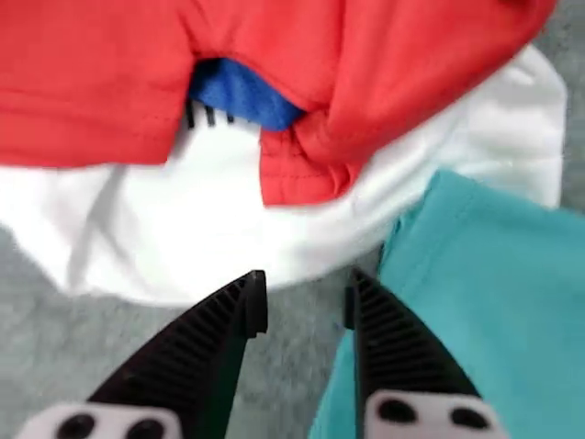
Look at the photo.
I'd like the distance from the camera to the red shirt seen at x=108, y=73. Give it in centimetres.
approximately 11.0 cm
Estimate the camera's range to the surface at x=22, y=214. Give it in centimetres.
approximately 12.9 cm
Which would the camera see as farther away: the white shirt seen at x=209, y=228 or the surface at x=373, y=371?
the white shirt seen at x=209, y=228
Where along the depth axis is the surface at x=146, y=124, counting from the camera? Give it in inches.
approximately 4.6 in
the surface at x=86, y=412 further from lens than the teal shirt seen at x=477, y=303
no
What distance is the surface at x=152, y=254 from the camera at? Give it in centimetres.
approximately 14.4 cm
